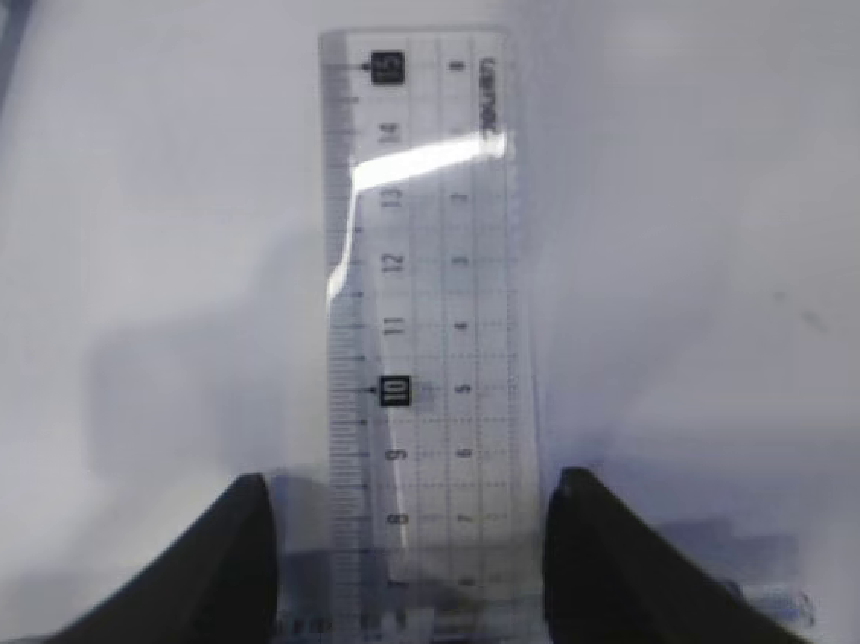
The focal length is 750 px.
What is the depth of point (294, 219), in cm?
11.9
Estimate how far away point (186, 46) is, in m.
0.12
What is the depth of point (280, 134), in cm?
11.7
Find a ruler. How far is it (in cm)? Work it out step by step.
Pixel: (431, 414)
Endpoints: (329, 381), (528, 377)
Span in pixels = sqrt((528 - 329)^2 + (381 - 377)^2) = 199 px
Physical span: about 3.3 cm
Depth = focal length * physical span / span in pixels = 750 * 3.3 / 199 = 12.4 cm
